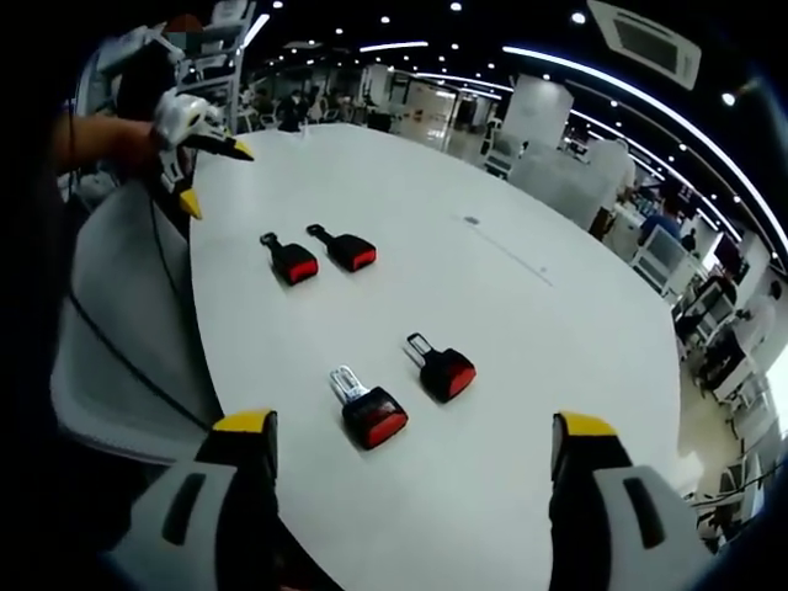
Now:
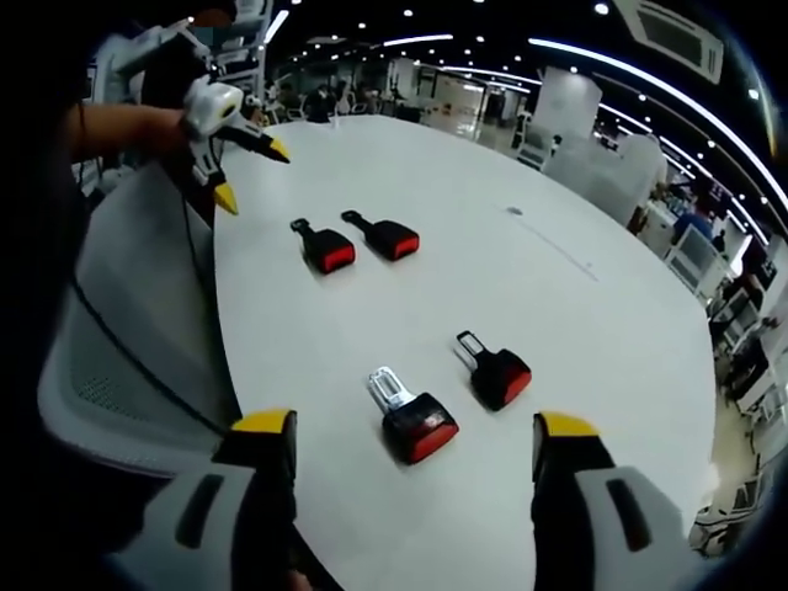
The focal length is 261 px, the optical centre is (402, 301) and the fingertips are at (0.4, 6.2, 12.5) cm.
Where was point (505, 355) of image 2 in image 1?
[450, 353]
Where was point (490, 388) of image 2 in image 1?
[437, 383]
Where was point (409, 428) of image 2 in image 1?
[365, 417]
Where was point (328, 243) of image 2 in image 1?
[293, 256]
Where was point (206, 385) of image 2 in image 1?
[186, 382]
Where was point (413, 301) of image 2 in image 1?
[369, 307]
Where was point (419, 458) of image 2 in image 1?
[375, 444]
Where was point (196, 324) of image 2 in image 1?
[173, 328]
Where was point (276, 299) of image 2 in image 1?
[248, 309]
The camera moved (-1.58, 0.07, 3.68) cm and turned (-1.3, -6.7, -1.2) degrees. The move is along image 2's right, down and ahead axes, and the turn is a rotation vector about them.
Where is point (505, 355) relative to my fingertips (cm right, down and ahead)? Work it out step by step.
Match in image 1: (450, 353)
Lens distortion: too large to triangulate
Depth by eye ~ 23.6 cm
Right of the camera ~ 10.0 cm
Down from the camera ~ 5.2 cm
From the fingertips = (right, down, depth) - fingertips = (10.0, 5.2, 23.6) - (0.4, 6.2, 12.5) = (9.6, -1.0, 11.1) cm
Would closing now pinch that exact spot? no
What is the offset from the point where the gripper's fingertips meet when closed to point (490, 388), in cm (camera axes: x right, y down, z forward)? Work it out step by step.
Match in image 1: (437, 383)
Lens distortion: too large to triangulate
Depth by eye ~ 21.9 cm
Right of the camera ~ 8.0 cm
Down from the camera ~ 7.9 cm
From the fingertips = (right, down, depth) - fingertips = (8.0, 7.9, 21.9) - (0.4, 6.2, 12.5) = (7.6, 1.7, 9.4) cm
Would closing now pinch that exact spot? no
